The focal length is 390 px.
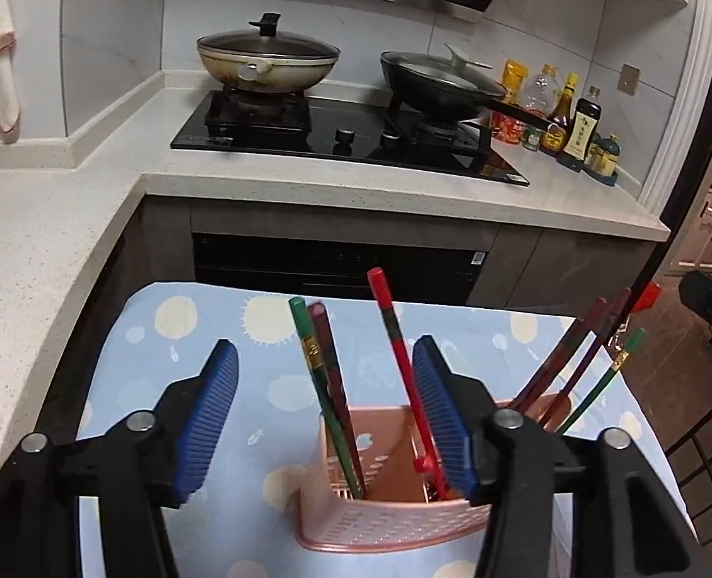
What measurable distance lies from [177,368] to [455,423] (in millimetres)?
347

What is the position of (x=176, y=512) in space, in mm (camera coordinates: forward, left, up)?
(252, 138, -187)

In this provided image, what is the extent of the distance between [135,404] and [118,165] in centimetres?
42.3

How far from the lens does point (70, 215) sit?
41.1cm

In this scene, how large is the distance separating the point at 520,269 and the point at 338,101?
0.668 meters

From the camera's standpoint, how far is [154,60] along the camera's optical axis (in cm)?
81.2

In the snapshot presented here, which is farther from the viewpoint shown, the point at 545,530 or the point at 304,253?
the point at 304,253

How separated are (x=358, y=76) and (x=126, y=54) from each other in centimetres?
65.9

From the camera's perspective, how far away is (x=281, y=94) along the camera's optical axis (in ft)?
2.391

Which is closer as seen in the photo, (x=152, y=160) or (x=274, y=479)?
(x=274, y=479)

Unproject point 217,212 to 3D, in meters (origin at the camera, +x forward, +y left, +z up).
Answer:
(0.612, 0.231, 0.126)

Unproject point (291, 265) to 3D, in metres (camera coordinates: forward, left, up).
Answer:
(0.719, 0.121, 0.043)

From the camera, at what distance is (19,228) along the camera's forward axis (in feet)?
1.199

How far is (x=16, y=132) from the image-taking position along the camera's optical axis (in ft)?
1.396

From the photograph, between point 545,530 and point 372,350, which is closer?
point 545,530

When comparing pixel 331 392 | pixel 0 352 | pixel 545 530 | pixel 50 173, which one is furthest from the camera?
pixel 50 173

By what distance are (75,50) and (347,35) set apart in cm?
75.5

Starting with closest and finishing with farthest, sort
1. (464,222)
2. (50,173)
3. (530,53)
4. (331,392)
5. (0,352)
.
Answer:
(331,392), (0,352), (50,173), (464,222), (530,53)

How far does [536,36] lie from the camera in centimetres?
98.4

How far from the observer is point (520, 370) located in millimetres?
461

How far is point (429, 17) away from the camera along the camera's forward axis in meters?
0.917

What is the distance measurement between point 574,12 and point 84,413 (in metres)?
1.603

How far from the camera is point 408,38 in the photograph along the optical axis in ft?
3.139
